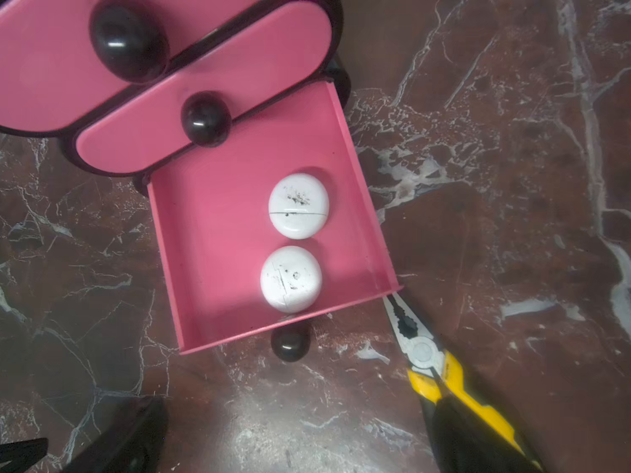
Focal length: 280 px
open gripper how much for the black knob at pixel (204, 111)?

1.1 inches

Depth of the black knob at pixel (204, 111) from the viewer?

6.7 inches

